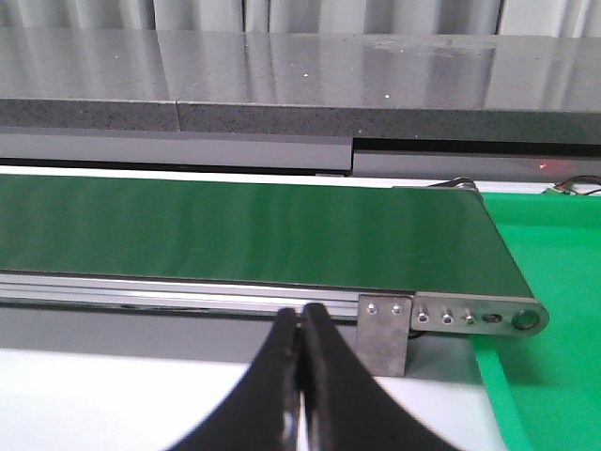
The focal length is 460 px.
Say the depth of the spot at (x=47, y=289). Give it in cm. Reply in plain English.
About 31.3 cm.

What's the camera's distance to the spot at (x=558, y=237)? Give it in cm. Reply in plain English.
I'd estimate 45.5 cm.

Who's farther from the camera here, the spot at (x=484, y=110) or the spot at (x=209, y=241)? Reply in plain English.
The spot at (x=484, y=110) is more distant.

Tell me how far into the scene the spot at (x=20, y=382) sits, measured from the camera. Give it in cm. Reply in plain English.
Around 31.8 cm.

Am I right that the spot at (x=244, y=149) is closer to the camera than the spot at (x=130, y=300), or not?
No.

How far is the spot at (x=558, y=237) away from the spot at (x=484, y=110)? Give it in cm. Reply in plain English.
Roughly 16.6 cm in a straight line.

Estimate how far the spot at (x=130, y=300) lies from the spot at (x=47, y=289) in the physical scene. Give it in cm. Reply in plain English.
My estimate is 5.7 cm.

